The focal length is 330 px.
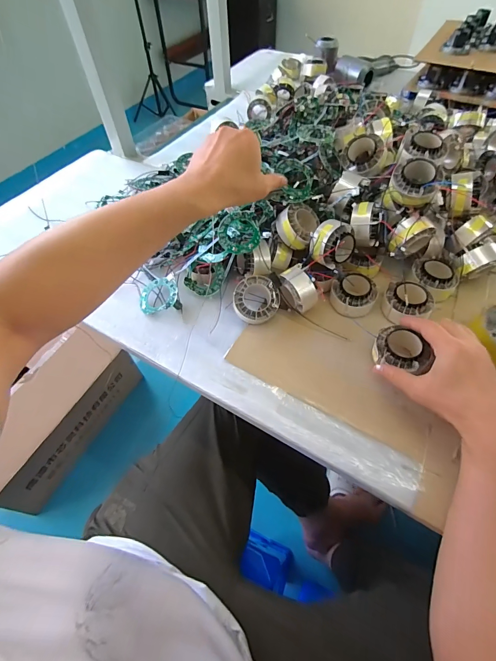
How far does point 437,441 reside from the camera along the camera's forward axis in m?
0.407

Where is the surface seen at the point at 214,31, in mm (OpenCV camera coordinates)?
(-96, -840, 865)

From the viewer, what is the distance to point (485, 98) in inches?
32.75

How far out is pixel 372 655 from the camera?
467 mm

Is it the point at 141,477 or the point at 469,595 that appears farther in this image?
the point at 141,477

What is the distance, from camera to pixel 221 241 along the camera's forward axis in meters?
0.475

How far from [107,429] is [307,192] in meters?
1.080

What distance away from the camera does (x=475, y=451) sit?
34.1 cm

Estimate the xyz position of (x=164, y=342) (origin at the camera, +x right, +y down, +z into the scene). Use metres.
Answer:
(-0.124, 0.015, 0.492)

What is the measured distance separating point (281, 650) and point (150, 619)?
0.191 m

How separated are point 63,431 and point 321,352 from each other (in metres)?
0.876

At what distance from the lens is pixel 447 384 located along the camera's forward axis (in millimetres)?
358

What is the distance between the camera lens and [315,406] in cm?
44.1

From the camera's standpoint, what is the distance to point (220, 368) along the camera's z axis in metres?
0.469

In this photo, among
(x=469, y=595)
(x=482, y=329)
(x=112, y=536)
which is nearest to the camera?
(x=469, y=595)

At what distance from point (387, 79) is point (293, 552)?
149.6 cm

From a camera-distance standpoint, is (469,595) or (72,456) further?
(72,456)

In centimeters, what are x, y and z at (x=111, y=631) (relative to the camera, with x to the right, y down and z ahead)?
(-12.4, 26.9, 32.5)

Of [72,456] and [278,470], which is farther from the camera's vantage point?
[72,456]

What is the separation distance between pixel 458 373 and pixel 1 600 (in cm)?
42.0

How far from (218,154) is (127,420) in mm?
1087

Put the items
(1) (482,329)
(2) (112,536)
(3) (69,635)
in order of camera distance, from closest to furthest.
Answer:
(3) (69,635) → (1) (482,329) → (2) (112,536)

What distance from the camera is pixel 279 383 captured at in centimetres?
45.6
